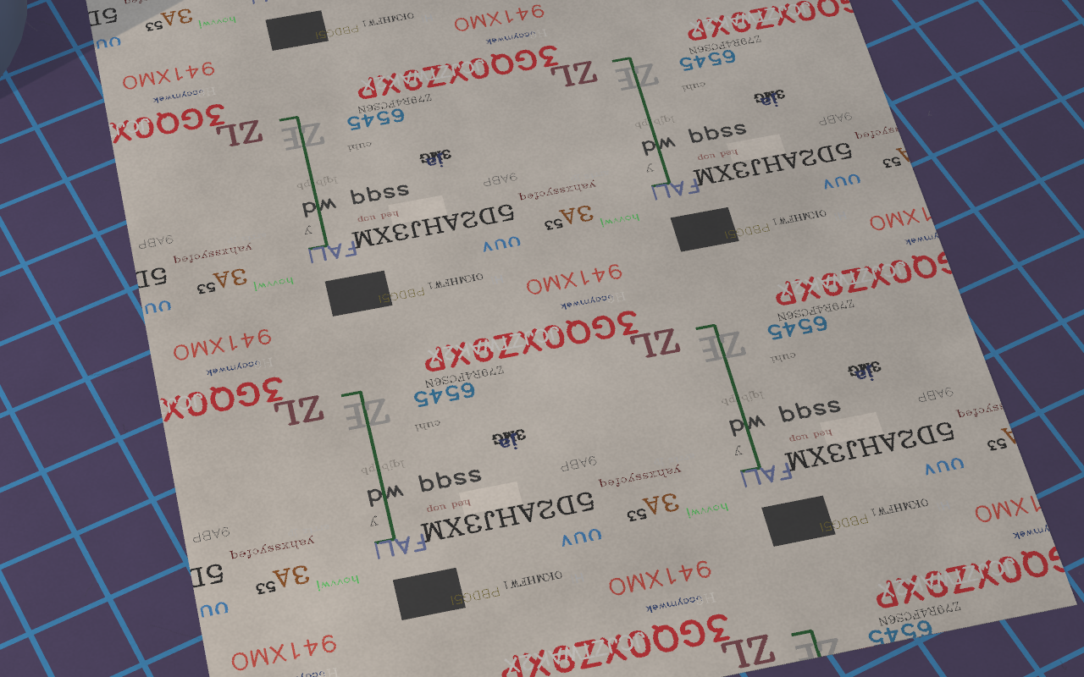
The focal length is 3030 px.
Query: distance camera the spot at pixel (266, 516)
In meters, please.
Result: The picture puts the spot at pixel (266, 516) at a depth of 0.758 meters.
Query: Estimate the camera's range to the spot at pixel (764, 116). In meters, please.
Result: The distance between the lens and the spot at pixel (764, 116) is 0.831 meters.
Query: What's the camera's distance to the spot at pixel (997, 474)? In meters, please.
Result: Looking through the camera, the spot at pixel (997, 474) is about 0.763 meters away.
Query: What's the camera depth reading for the spot at pixel (985, 504)? In meters, please.
Result: From the look of it, the spot at pixel (985, 504) is 0.758 meters from the camera.
